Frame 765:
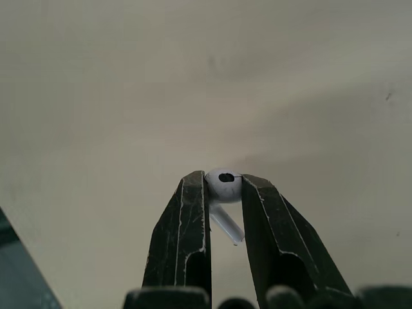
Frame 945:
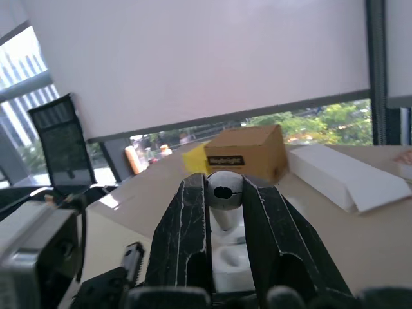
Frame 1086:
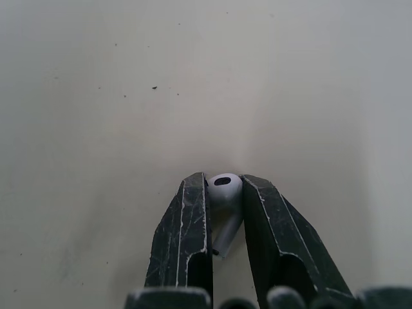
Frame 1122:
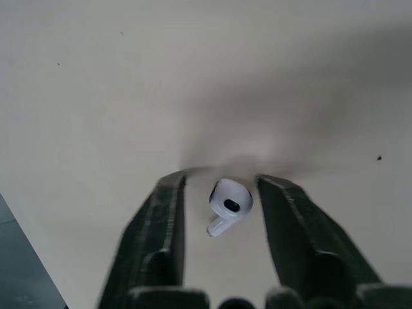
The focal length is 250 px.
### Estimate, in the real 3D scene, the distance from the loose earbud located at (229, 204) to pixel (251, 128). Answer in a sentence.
It's about 1.3 inches.

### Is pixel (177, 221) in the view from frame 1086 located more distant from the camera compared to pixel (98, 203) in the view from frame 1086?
No.

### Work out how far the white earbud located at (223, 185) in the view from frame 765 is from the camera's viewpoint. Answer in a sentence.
I'd say 3.7 inches.

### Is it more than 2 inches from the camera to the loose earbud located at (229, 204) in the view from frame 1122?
Yes.

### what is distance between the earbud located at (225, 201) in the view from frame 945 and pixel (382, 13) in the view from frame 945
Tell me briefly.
Looks like 26.8 inches.

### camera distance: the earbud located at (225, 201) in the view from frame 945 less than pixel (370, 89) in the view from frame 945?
Yes.

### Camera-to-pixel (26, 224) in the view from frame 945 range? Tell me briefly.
4.2 inches, roughly.

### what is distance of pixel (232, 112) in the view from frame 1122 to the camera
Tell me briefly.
Roughly 3.8 inches from the viewpoint.

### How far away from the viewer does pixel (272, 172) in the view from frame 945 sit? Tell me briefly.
Somewhere near 18.4 inches.

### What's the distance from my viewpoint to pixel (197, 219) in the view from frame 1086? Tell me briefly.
2.6 inches, roughly.

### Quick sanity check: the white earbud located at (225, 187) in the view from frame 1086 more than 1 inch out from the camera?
Yes.

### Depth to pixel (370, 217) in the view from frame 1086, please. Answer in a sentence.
I'd say 4.1 inches.

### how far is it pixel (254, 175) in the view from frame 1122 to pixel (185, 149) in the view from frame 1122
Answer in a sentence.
I'd say 1.2 inches.

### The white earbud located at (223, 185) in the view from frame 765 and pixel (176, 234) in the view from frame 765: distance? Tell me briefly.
Estimated: 1.4 inches.

